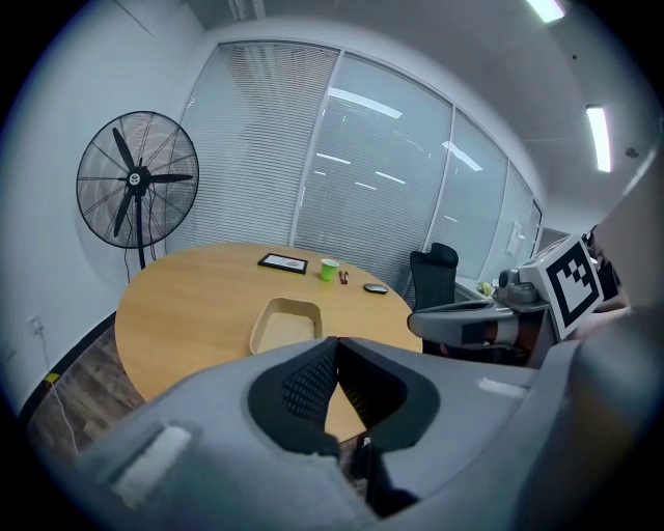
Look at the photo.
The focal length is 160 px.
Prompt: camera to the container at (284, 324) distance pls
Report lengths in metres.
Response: approximately 0.321 m

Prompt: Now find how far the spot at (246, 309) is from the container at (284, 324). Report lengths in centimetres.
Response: approximately 11.3 cm

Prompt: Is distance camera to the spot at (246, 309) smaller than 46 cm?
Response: yes

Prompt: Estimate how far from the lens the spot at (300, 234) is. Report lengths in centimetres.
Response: approximately 108.9 cm

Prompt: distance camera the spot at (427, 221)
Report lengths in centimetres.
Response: approximately 119.7 cm

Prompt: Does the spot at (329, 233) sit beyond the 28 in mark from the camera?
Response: yes

